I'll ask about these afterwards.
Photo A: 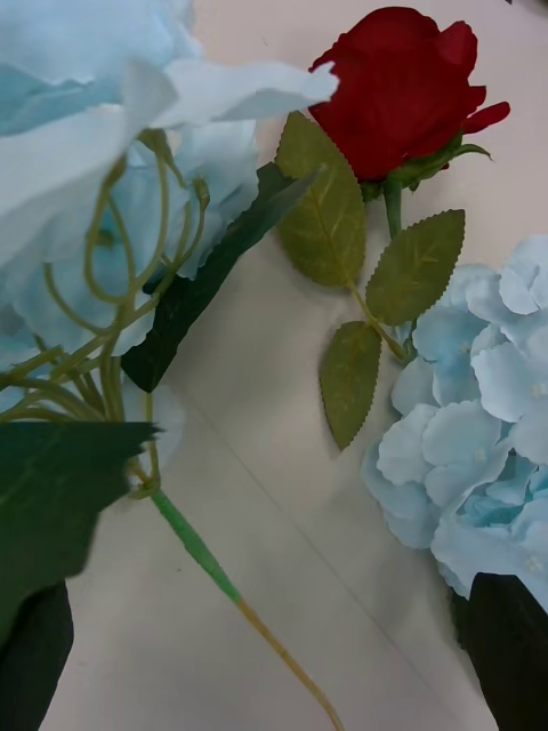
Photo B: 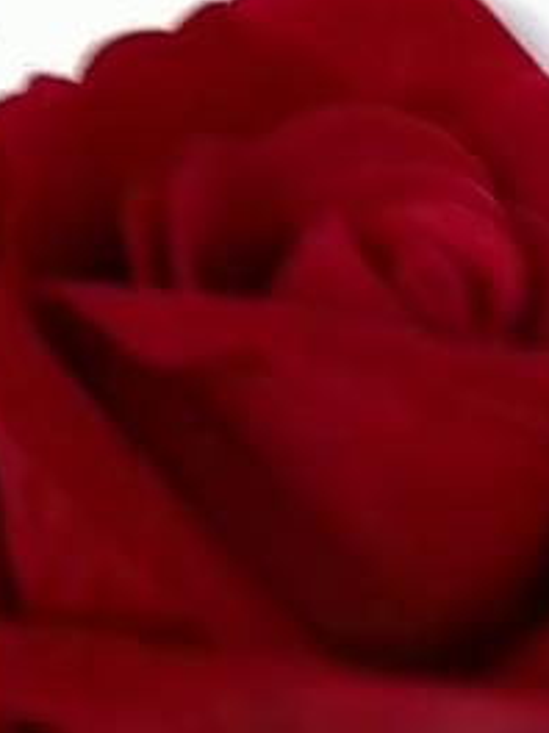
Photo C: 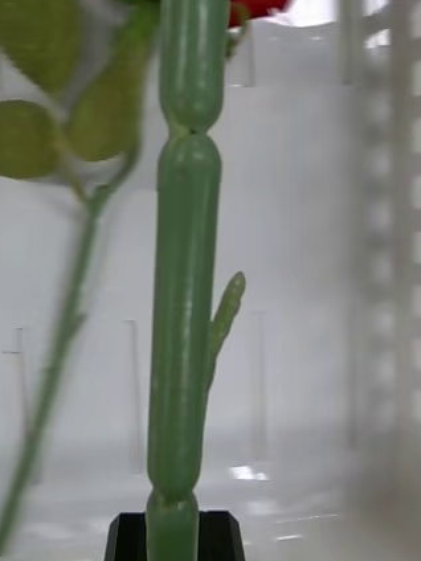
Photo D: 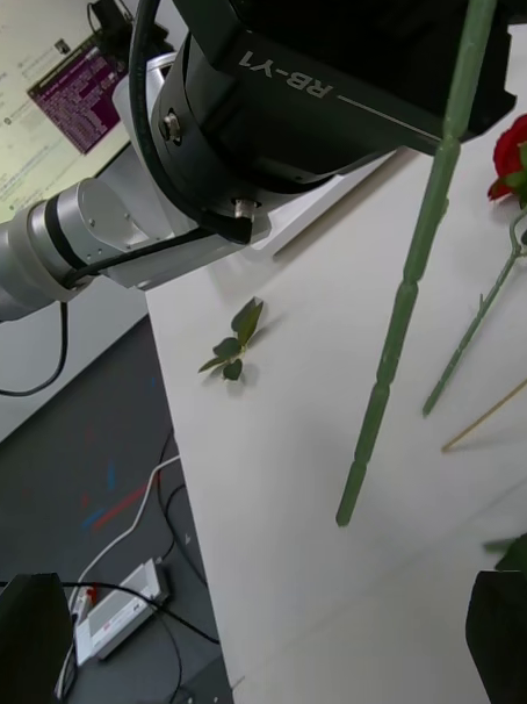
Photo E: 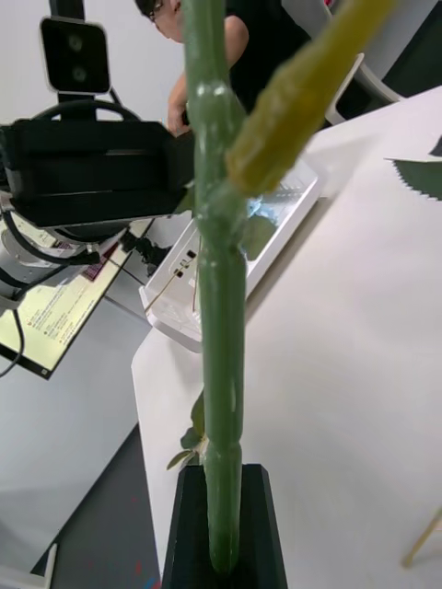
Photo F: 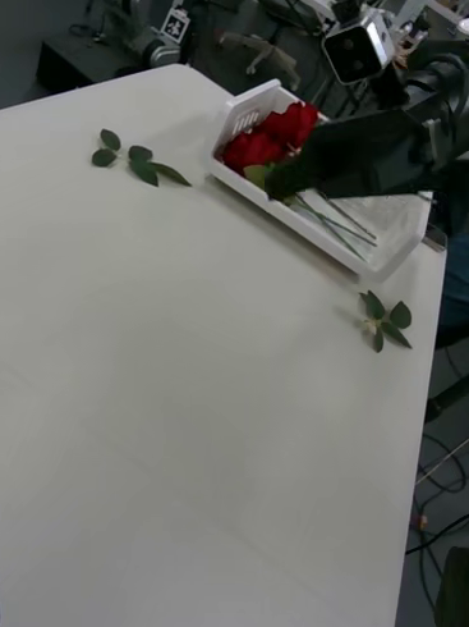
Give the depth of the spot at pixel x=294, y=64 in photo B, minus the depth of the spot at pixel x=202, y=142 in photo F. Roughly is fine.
-32 in.
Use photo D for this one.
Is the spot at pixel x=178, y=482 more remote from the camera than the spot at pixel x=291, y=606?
Yes.
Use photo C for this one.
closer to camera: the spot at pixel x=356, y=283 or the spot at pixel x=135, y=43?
The spot at pixel x=135, y=43.
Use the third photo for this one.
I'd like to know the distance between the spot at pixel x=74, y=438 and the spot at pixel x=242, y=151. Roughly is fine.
6 in.
